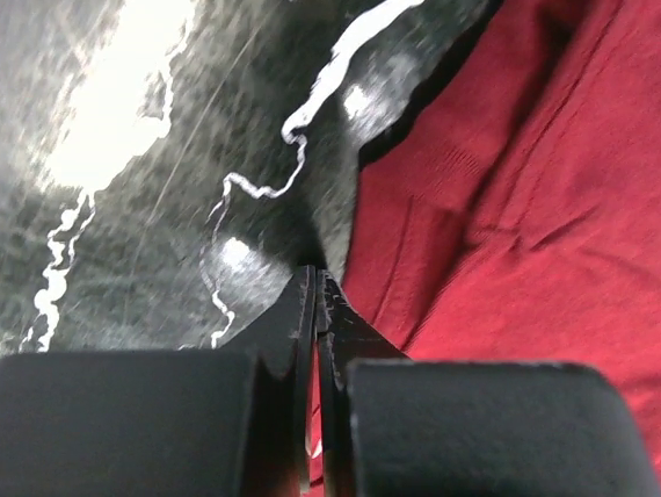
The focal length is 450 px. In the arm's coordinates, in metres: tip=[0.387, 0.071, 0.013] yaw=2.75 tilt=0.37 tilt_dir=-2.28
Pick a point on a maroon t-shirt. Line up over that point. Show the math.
Maroon t-shirt: pixel (523, 230)
Spot straight below the gripper: (316, 274)
Error right in the picture: about 0.068 m
Error up in the picture: about 0.016 m
Picture right, in the arm's axes = (cos(yaw), sin(yaw)) = (cos(2.75), sin(2.75)) = (-0.924, 0.382)
Picture up, in the arm's axes = (-sin(yaw), cos(yaw)) = (-0.382, -0.924)
Move = error right * picture right + error up * picture up = 0.068 * (-0.924, 0.382) + 0.016 * (-0.382, -0.924) = (-0.069, 0.011) m
New position = tip + move = (0.387, 0.071) + (-0.069, 0.011) = (0.318, 0.082) m
Length of the move = sqrt((-0.069)^2 + 0.011^2) = 0.070 m
Lined up before moving (within 0.02 m)? 0.070 >= 0.02, so no
